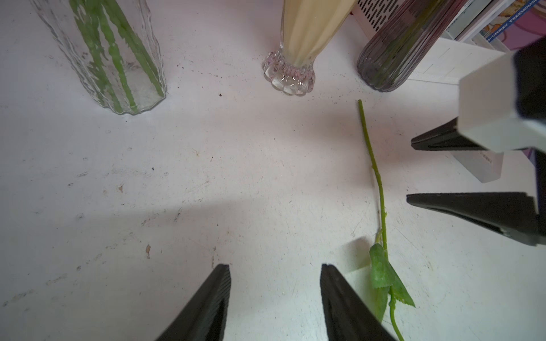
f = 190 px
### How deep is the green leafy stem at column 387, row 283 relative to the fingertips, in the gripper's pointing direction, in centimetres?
5.7

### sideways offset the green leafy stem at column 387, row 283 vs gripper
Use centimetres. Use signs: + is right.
11.2

